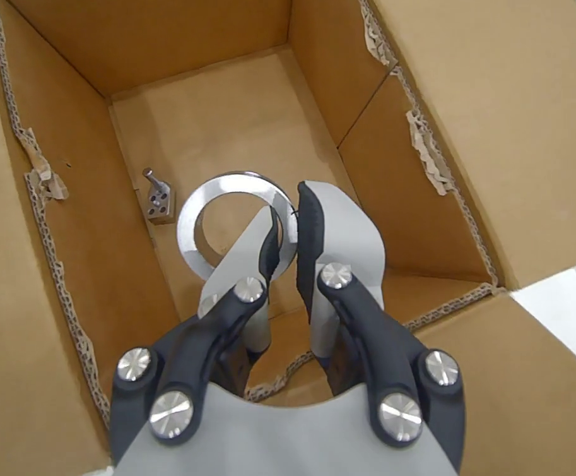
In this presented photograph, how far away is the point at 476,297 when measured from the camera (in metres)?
0.172

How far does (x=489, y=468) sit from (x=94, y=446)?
0.177m

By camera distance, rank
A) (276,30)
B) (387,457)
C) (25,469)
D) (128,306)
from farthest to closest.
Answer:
(276,30) → (128,306) → (25,469) → (387,457)

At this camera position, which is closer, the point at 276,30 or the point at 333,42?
the point at 333,42

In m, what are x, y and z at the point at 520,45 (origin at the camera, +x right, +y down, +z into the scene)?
(0.142, -0.116, 0.161)

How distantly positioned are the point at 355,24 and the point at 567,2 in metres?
0.136

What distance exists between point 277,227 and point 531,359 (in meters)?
0.139

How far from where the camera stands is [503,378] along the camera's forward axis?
0.456 ft

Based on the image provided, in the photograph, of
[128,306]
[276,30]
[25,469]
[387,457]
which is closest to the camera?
[387,457]

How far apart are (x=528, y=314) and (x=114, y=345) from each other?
239 millimetres

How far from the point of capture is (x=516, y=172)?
0.163 m

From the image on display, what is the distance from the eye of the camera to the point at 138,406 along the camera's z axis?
0.222 feet

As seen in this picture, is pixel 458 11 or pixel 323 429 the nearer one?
pixel 323 429

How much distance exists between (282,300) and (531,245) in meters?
0.216

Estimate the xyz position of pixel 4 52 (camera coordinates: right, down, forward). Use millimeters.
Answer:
(-174, -111, 167)

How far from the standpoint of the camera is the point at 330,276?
0.289 ft

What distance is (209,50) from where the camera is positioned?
0.297 meters

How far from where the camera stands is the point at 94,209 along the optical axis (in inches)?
8.80

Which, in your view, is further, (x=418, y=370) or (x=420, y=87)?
(x=420, y=87)

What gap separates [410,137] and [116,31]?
255mm

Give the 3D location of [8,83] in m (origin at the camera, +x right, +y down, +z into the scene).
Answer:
(-0.167, -0.091, 0.166)

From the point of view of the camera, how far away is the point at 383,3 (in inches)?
6.72

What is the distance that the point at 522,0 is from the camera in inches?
6.30
